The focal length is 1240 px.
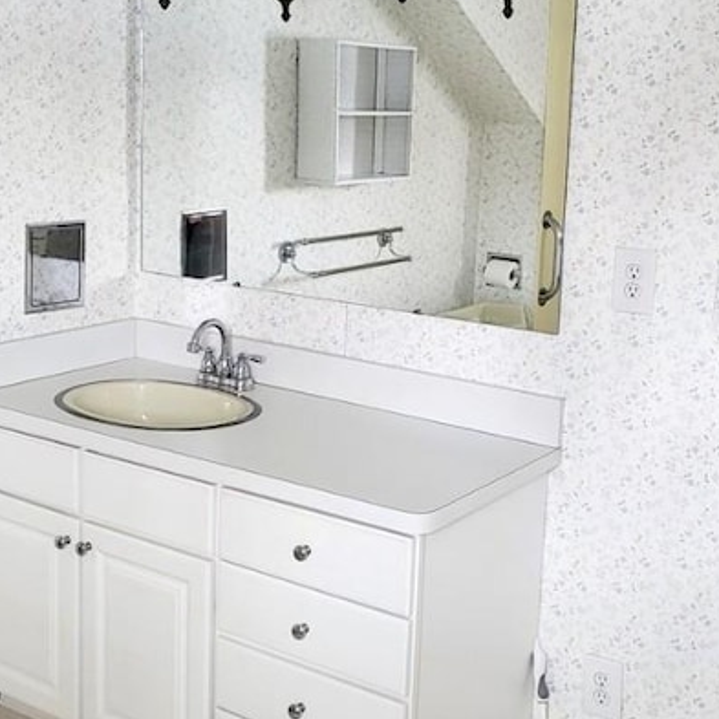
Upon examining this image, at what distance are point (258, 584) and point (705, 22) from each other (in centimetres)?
132

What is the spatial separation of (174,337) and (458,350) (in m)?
0.82

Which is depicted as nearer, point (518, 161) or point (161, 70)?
point (518, 161)

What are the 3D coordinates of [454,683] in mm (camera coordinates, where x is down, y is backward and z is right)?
(592, -2316, 174)

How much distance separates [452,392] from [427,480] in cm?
37

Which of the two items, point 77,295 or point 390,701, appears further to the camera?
point 77,295

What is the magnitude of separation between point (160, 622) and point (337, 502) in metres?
0.54

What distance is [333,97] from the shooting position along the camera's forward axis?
2.68m

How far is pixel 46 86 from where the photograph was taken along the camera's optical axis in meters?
2.83

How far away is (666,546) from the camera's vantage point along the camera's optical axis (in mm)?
2423

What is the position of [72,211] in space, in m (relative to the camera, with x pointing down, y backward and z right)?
(-0.36, -2.95, -0.69)

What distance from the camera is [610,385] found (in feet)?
8.01

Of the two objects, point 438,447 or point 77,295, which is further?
point 77,295

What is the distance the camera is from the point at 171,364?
10.2 ft

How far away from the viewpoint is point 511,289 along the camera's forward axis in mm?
2515

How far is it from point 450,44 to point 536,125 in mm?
256

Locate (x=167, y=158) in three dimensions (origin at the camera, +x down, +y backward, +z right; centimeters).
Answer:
(-49, -301, -47)

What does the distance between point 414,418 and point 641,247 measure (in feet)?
2.02

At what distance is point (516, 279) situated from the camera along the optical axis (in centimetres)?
250

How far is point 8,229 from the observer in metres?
2.81

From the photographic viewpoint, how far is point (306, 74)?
2.73 m
